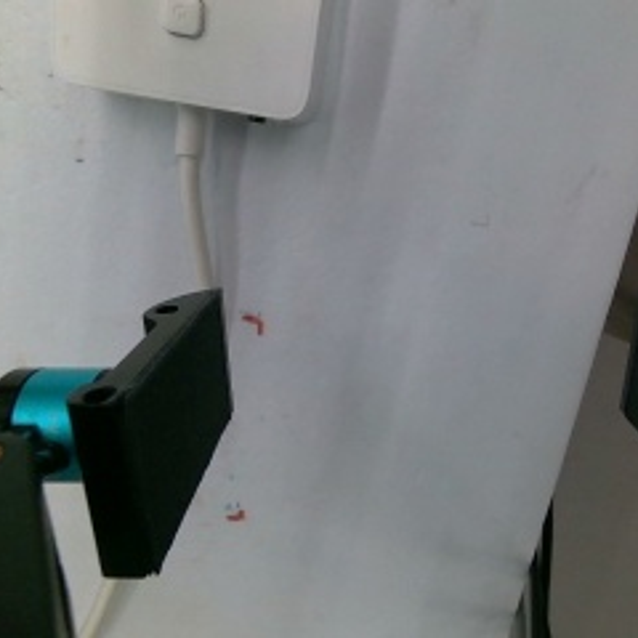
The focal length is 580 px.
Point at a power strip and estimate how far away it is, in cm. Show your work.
Position in the image: (213, 54)
Opposite edges: (54, 59), (315, 59)
Size in the image = 315 − 54 = 261 px
Actual size ≈ 8.5 cm
Depth = focal length × actual size / size in the image = 580 × 8.5 / 261 = 18.9 cm
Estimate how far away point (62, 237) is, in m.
0.233
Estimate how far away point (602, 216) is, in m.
0.230
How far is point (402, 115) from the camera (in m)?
0.220
